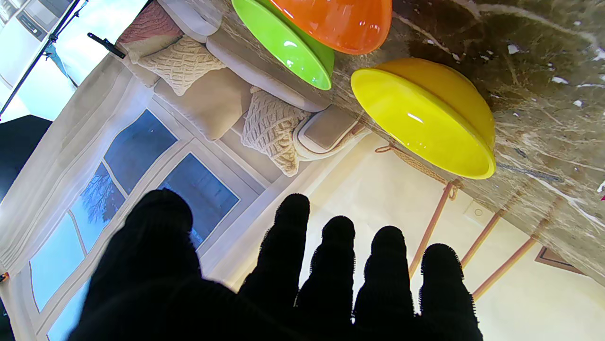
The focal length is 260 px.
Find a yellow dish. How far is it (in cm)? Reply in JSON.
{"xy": [412, 114], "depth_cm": 27.0}
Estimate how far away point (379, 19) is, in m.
0.142
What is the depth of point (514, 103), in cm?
19.5
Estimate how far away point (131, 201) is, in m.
0.681
